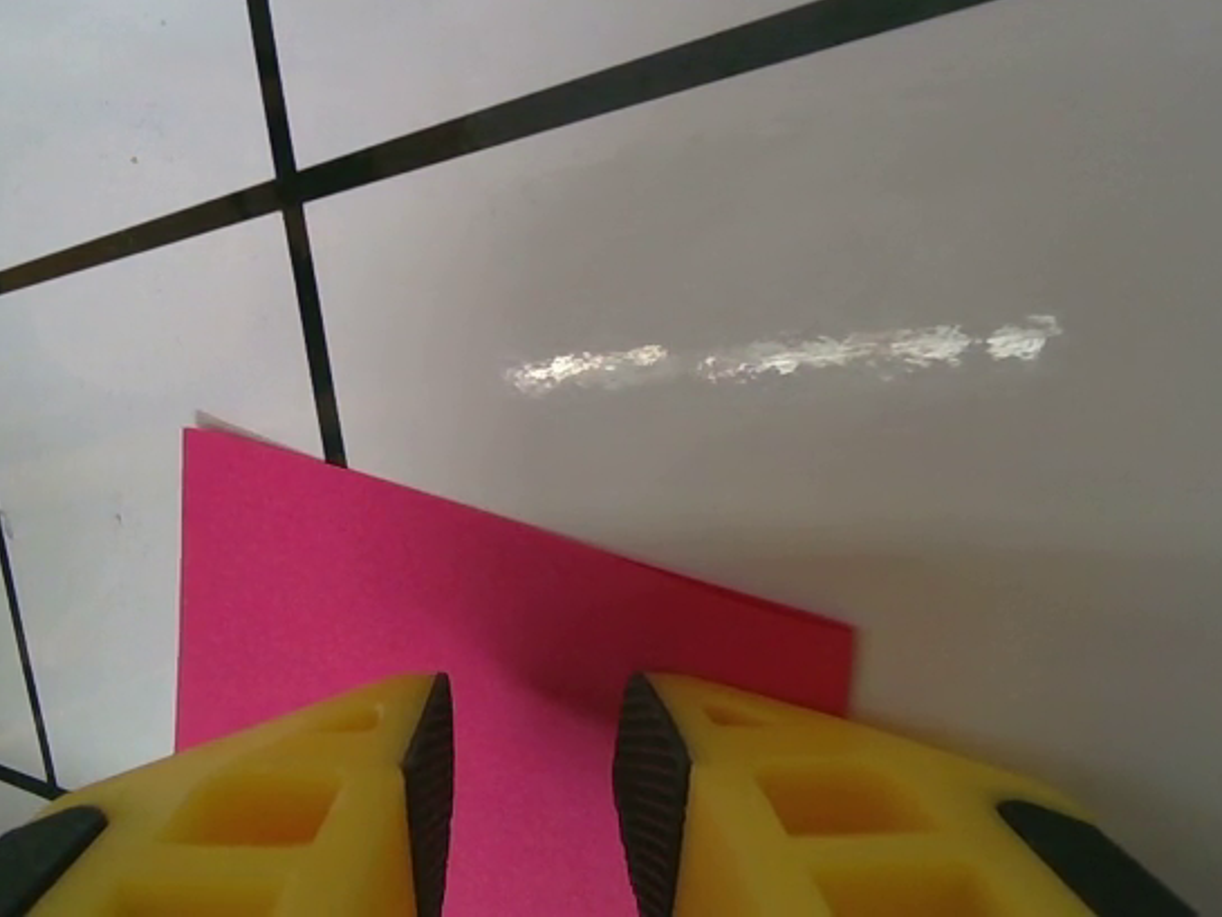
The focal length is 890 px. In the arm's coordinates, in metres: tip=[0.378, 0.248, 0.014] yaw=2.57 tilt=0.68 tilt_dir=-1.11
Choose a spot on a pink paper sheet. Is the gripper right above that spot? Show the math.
Pink paper sheet: pixel (328, 579)
Spot straight below the gripper: (573, 696)
Gap right in the image: about -0.038 m
Gap up in the image: about 0.007 m
Image right, in the arm's axes = (cos(yaw), sin(yaw)) = (cos(2.57), sin(2.57)) = (-0.841, 0.541)
Image up, in the arm's axes = (-sin(yaw), cos(yaw)) = (-0.541, -0.841)
Move = gap right * image right + gap up * image up = -0.038 * (-0.841, 0.541) + 0.007 * (-0.541, -0.841) = (0.028, -0.026) m
Target = tip + move = (0.378, 0.248) + (0.028, -0.026) = (0.406, 0.222) m
Length of the move = sqrt(0.028^2 + (-0.026)^2) = 0.038 m
Lined up (within 0.02 m)? 0.038 >= 0.02, so no
